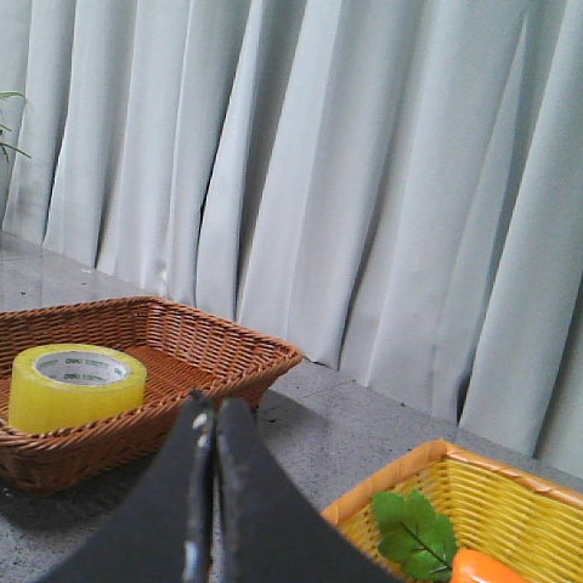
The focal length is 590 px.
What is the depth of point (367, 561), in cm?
6.5
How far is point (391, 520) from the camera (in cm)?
37.1
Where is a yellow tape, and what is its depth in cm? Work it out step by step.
Pixel: (66, 385)
Edges: (11, 388), (143, 388)
Size in the image = 143 - 11 = 132 px
True size: about 10.4 cm
Depth = focal length * true size / size in the image = 590 * 10.4 / 132 = 46.5 cm
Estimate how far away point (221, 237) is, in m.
0.878
